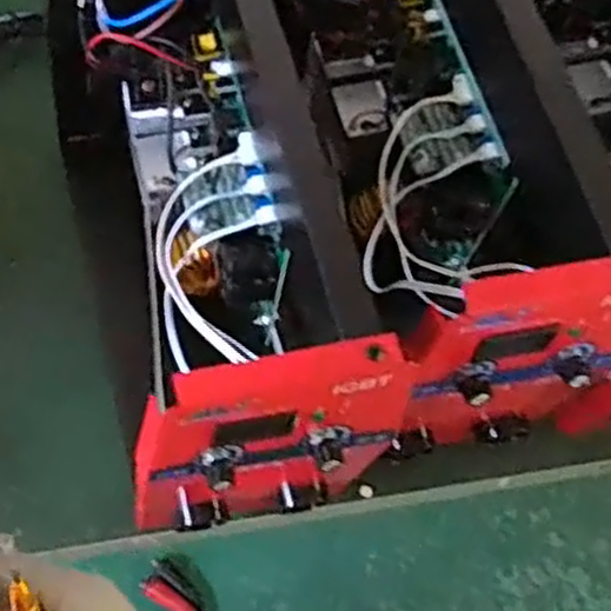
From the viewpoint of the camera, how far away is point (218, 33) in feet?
1.926

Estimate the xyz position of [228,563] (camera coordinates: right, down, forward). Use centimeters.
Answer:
(-16.4, 54.5, 174.8)

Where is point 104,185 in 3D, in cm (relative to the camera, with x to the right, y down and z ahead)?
(-16.0, -9.4, 65.4)

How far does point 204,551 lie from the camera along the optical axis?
5.786 feet

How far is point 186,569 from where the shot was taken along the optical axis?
4.413ft

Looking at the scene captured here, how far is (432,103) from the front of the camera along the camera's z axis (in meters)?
0.602

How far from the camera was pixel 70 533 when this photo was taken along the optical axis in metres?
0.578

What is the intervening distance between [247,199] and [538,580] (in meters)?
1.179

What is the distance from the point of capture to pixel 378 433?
1.610 feet

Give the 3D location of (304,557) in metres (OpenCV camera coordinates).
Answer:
(-0.006, 0.498, 1.655)

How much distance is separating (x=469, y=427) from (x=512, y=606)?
95.8cm

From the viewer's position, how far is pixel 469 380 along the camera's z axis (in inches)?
19.80

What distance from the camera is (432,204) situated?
0.618 metres

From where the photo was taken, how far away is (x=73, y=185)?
2.192ft
